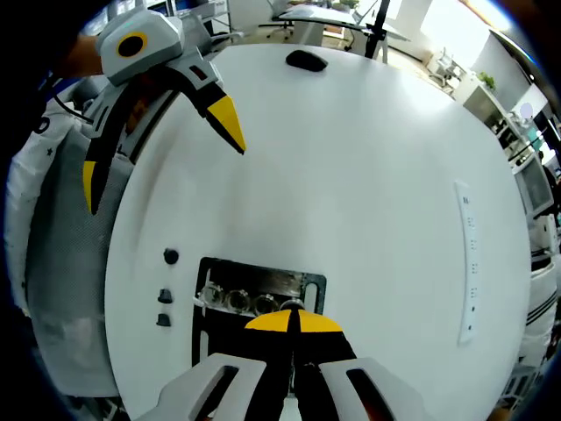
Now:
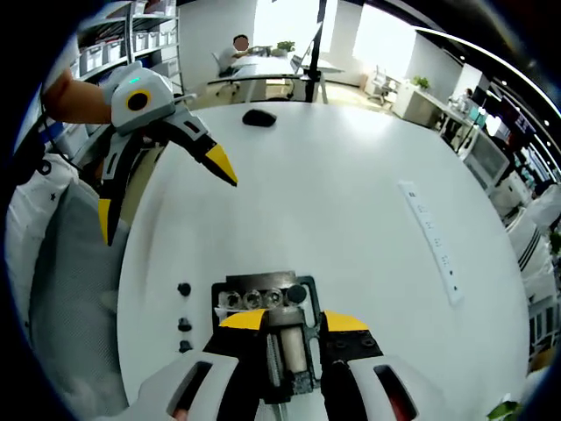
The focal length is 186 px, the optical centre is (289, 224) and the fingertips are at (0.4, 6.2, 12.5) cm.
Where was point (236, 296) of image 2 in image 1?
[219, 290]
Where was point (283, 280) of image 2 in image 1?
[283, 283]
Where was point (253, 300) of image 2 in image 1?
[238, 302]
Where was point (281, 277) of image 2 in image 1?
[282, 279]
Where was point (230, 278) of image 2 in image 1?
[217, 265]
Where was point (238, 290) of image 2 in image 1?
[224, 285]
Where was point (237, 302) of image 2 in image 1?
[220, 299]
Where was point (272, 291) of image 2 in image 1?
[265, 296]
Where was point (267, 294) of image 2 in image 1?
[259, 297]
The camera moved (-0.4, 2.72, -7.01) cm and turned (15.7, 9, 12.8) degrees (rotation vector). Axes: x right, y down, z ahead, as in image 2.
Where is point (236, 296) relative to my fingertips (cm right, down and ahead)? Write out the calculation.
Match in image 1: (219, 290)
Lens distortion: small
Without the rotation = (219, 290) rotated by (-15.7, -9, -12.8) degrees = (195, 386)
Shift in y = 386 - 296 = 90 px
Pixels from centre = 386 - 224 = 162 px
Depth = (focal length * move down - pixels from centre * move ahead) / shift = (186 * 2.72 - 162 * (-7.01)) / 90 = (505.92 - (-1135.62)) / 90 = 1641.54 / 90 = 18.2 cm
Right of the camera ≈ -5.7 cm
Down from the camera ≈ 7.7 cm
From the fingertips = (right, down, depth) - fingertips = (-5.7, 7.7, 18.2) - (0.4, 6.2, 12.5) = (-6.1, 1.5, 5.7) cm
Is that point where the fingertips would close? no
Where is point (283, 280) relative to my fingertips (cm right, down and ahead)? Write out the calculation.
Match in image 1: (283, 283)
Lens distortion: small
Without the rotation = (283, 283) rotated by (-15.7, -9, -12.8) degrees = (272, 350)
Shift in y = 350 - 280 = 70 px
Pixels from centre = 350 - 224 = 126 px
Depth = (focal length * move down - pixels from centre * move ahead) / shift = (186 * 2.72 - 126 * (-7.01)) / 70 = (505.92 - (-883.26)) / 70 = 1389.18 / 70 = 19.8 cm
Right of the camera ≈ -0.6 cm
Down from the camera ≈ 6.2 cm
From the fingertips = (right, down, depth) - fingertips = (-0.6, 6.2, 19.8) - (0.4, 6.2, 12.5) = (-1.0, 0.0, 7.3) cm
Is that point where the fingertips would close? no
